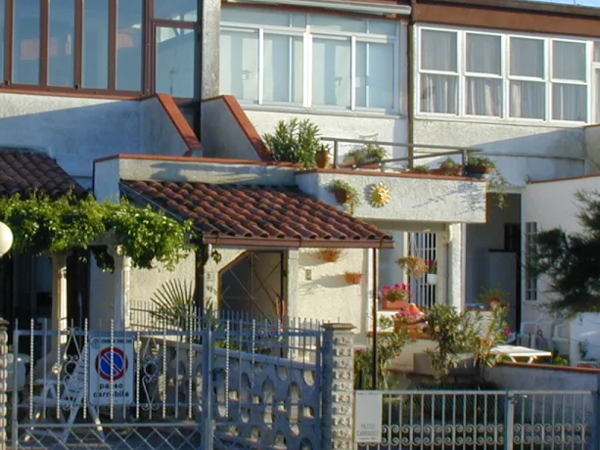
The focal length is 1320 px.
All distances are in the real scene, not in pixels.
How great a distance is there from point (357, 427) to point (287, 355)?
1195 mm

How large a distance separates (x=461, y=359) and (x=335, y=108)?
6699 millimetres

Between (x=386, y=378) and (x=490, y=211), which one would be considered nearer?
(x=386, y=378)

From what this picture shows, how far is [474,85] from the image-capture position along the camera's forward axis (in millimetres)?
24980

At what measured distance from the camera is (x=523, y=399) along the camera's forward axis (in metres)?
13.8

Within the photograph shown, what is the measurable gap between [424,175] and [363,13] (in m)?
4.79

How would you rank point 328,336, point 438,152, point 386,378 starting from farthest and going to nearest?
point 438,152 → point 386,378 → point 328,336

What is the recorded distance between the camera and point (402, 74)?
24.3 meters

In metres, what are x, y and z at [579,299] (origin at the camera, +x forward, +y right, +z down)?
(16.49, 3.45, 0.92)

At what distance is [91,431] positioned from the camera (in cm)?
1480

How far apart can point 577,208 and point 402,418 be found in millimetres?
9047

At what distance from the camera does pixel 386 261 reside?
22.7 metres

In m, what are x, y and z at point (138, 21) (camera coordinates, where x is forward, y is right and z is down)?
(21.39, -2.63, -3.32)

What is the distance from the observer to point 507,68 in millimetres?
25228

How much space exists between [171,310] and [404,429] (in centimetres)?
458

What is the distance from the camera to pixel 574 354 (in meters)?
23.5

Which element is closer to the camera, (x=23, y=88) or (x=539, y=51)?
(x=23, y=88)

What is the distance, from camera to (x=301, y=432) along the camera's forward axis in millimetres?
13451

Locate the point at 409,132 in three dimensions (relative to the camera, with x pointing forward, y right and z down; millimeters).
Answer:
(24299, 2002, -1693)

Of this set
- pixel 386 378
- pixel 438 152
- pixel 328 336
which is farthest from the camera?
pixel 438 152

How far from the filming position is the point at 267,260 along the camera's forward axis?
65.2 ft

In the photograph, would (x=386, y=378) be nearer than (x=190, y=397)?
No

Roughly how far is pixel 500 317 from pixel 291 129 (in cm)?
461
